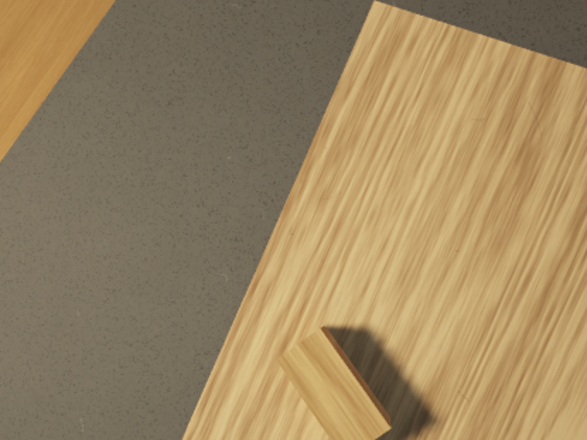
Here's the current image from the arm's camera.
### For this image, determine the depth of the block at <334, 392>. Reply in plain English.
Along the camera's viewing axis, the block at <334, 392> is 13.1 in out.

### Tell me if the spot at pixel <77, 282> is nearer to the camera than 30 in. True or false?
True.

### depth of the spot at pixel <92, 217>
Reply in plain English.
The z-distance from the camera to the spot at pixel <92, 217> is 16.1 in.

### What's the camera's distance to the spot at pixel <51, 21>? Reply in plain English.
From the viewpoint of this photo, the spot at pixel <51, 21> is 53.4 in away.

